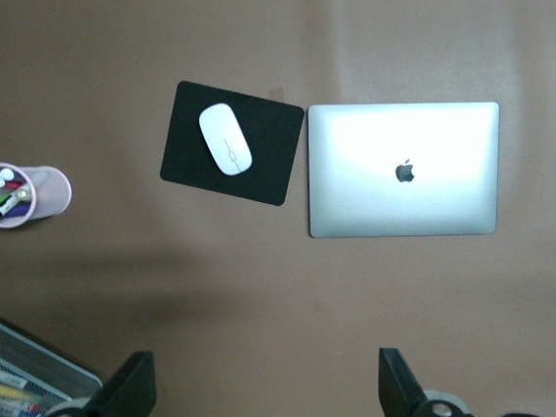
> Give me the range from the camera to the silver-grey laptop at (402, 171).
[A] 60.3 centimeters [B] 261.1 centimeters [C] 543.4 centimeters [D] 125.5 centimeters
A
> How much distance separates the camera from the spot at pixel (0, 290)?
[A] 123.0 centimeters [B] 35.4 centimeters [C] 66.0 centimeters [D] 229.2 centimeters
C
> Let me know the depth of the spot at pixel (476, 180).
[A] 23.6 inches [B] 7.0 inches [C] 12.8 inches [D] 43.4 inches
A
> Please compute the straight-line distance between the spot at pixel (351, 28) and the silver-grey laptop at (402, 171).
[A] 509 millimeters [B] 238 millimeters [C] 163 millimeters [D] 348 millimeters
B
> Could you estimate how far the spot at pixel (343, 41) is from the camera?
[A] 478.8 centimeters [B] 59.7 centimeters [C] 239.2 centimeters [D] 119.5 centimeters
B
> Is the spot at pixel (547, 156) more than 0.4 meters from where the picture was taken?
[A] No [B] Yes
B
